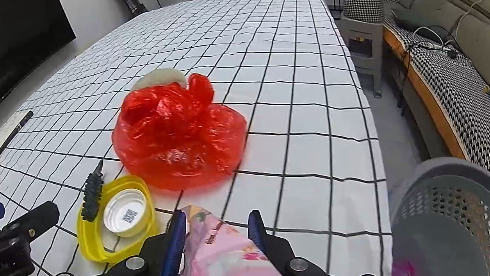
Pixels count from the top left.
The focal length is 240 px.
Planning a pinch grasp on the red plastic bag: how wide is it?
4.4 in
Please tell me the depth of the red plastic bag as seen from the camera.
7.1 in
